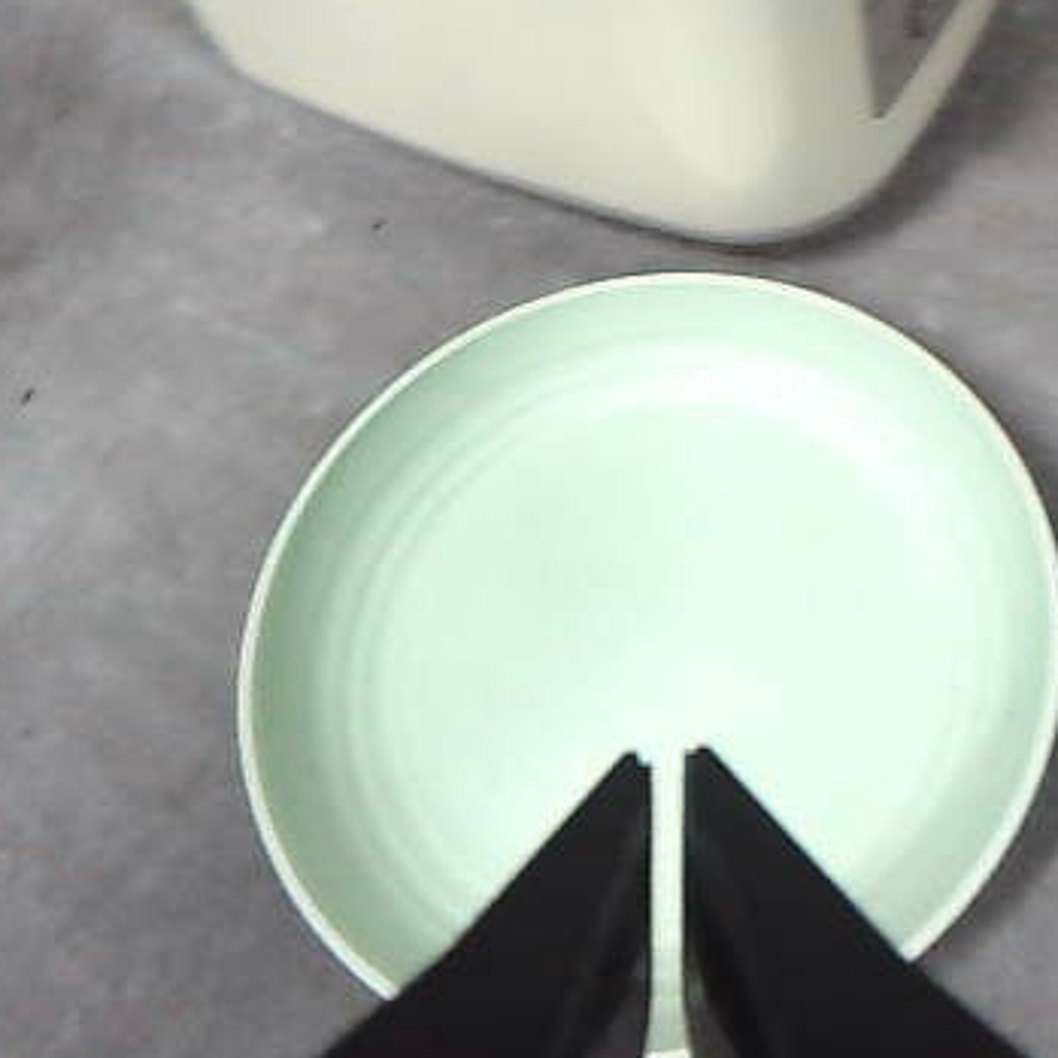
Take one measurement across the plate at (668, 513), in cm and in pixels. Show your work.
True size ≈ 19.6 cm
Edge pixels: (269, 552), (1041, 764)
Size in the image = √((1041 − 269)² + (764 − 552)²) = 801 px
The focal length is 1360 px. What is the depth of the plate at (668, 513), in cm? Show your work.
Depth = focal length × true size ÷ size in the image = 1360 × 19.6 ÷ 801 = 33.3 cm
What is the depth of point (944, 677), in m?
0.33
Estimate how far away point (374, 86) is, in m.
0.41
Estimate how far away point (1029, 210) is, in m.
0.39
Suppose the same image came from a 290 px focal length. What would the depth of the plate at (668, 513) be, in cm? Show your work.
Depth = focal length × true size ÷ size in the image = 290 × 19.6 ÷ 801 = 7.1 cm
